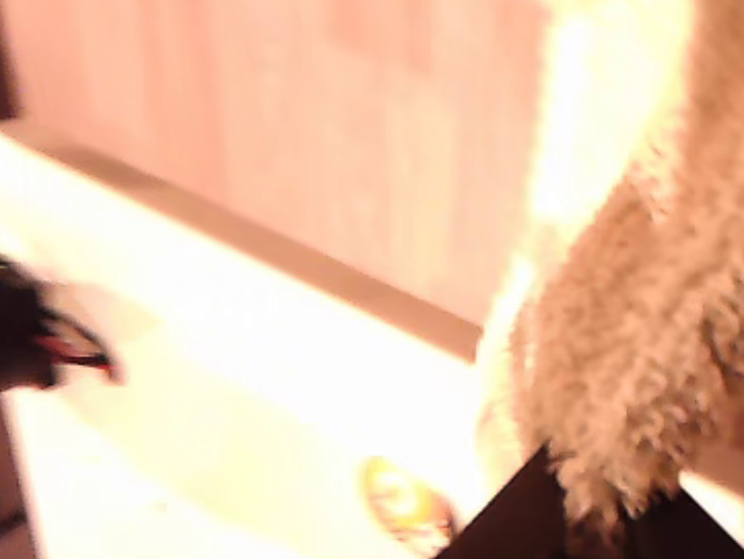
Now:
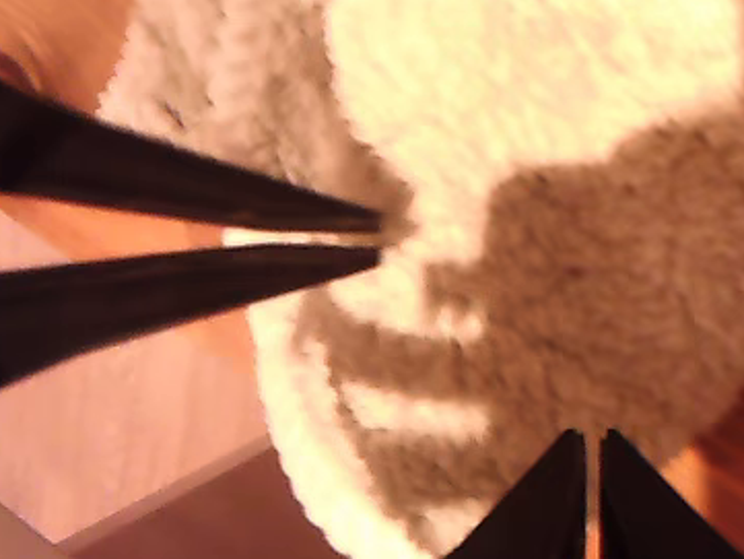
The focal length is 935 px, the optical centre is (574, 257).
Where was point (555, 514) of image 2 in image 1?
on the gripper
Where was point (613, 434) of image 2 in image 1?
on the gripper
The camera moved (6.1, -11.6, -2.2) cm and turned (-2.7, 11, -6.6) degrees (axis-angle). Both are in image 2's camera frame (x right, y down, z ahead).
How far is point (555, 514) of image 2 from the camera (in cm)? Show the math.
In image 1: it moves with the camera, so can't triangulate
Estimated depth: about 10.4 cm
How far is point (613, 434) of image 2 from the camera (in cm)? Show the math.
In image 1: it moves with the camera, so can't triangulate
Estimated depth: about 12.8 cm
